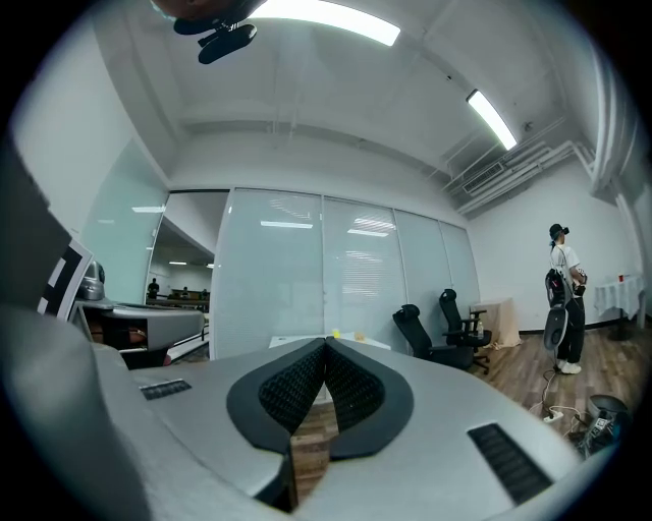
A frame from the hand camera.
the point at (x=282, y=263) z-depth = 1.5m
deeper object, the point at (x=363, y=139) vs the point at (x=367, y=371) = The point at (x=363, y=139)
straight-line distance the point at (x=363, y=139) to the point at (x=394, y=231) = 1.6m
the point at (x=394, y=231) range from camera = 2.0m
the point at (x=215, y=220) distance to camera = 2.1m
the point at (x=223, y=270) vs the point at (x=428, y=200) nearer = The point at (x=223, y=270)
